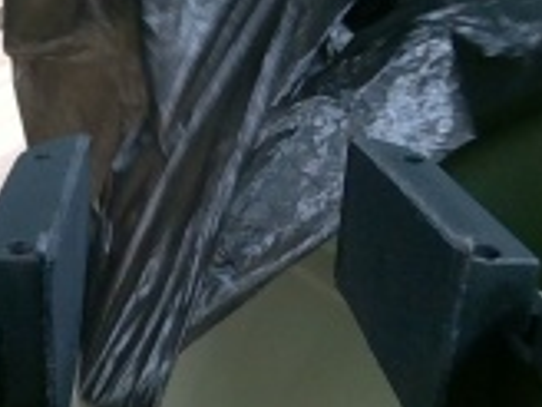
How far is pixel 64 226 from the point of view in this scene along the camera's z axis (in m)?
0.079

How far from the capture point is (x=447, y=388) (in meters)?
0.080

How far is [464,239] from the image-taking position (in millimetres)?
76

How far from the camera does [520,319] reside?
7.6 centimetres

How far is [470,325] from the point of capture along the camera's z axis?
0.077m

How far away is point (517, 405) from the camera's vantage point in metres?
0.077

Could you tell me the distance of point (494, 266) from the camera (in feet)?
0.242

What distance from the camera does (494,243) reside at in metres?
0.077

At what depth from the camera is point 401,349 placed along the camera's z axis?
8.9 cm
